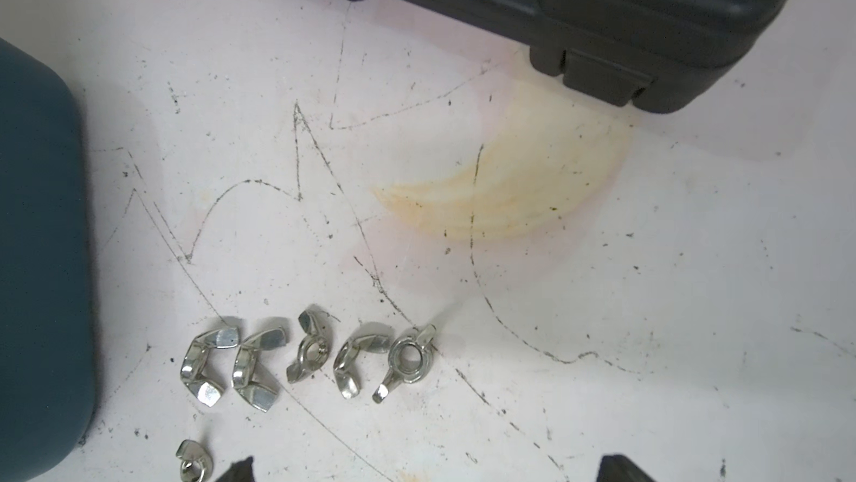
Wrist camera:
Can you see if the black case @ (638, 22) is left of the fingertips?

No.

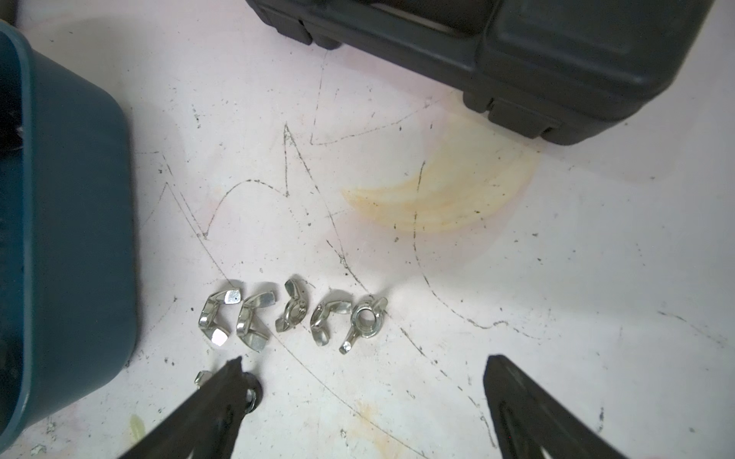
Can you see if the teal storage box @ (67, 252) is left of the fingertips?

Yes.

